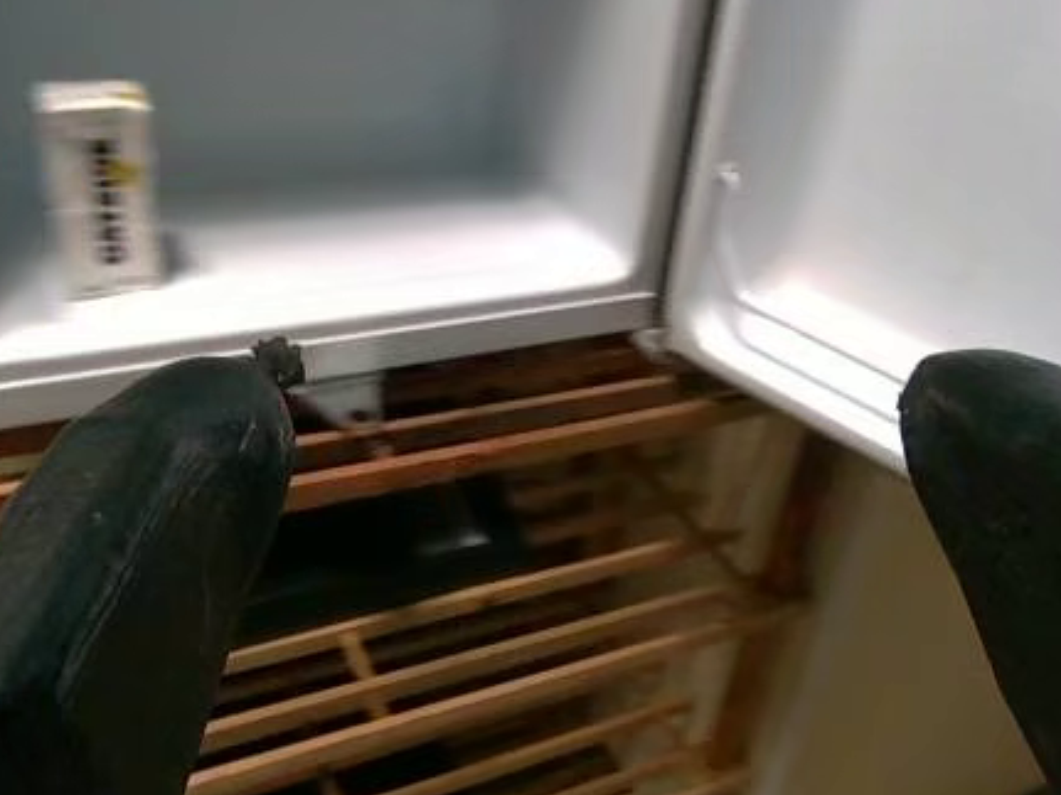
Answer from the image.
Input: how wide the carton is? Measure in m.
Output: 0.045 metres
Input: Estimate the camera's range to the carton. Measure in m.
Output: 0.446 metres
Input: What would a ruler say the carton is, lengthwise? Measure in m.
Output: 0.099 metres
